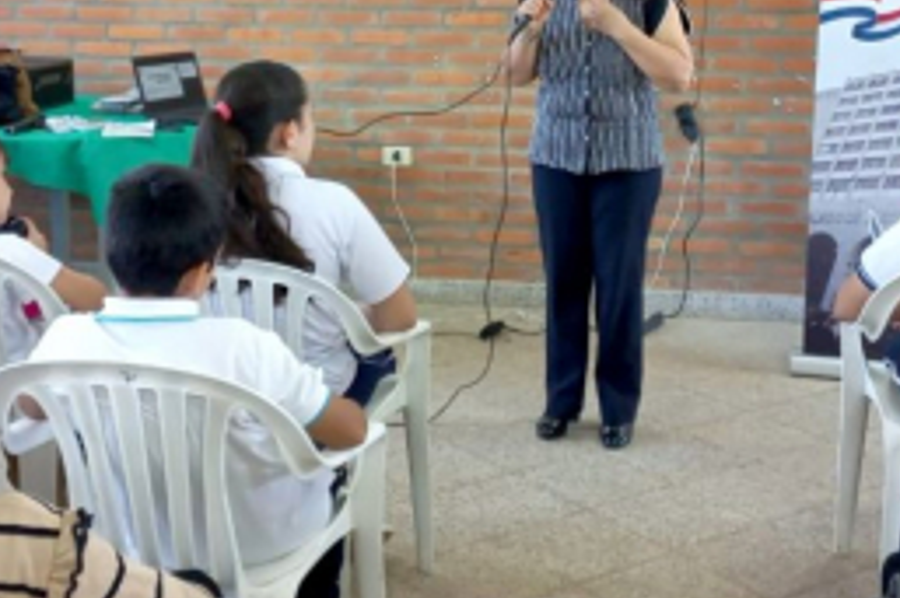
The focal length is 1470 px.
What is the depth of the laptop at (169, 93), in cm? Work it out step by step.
Edges: (135, 89), (204, 89)
Physical size ≈ 21.6 cm
Size in pixels = 204 - 135 = 69 px
Depth = focal length × physical size / size in pixels = 1470 × 21.6 / 69 = 460.2 cm
